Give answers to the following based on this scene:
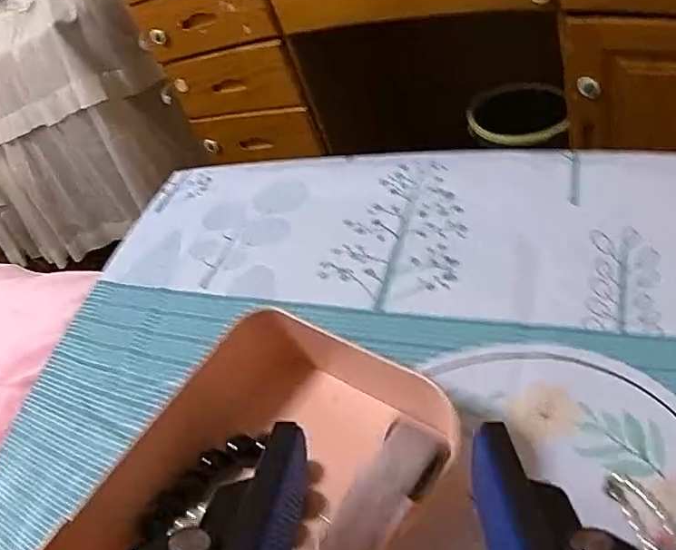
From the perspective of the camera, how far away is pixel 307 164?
419mm

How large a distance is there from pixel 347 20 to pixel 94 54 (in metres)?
0.600

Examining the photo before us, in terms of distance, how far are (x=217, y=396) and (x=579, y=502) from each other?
17.0cm

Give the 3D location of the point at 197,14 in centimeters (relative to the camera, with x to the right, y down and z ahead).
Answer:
(-28.1, -50.5, 97.3)

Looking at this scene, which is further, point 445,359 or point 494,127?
point 494,127

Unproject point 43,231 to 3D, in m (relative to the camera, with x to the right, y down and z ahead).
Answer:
(-0.932, -0.140, 1.573)

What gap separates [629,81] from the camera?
2.448 ft

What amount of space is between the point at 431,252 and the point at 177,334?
16.4 centimetres

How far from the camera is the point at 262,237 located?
37.6cm

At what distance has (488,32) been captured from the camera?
106.2cm

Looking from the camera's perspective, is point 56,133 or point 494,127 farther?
point 56,133

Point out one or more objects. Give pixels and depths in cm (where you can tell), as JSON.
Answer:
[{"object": "pearl necklace", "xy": [640, 497]}, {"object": "pink tray", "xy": [286, 329], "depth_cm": 26.6}]

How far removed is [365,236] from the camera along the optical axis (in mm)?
341

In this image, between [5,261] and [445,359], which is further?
[5,261]

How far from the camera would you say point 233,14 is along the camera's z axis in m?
0.948

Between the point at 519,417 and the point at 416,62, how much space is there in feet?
3.709

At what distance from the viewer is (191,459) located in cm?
25.3

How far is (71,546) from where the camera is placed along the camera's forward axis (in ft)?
0.696
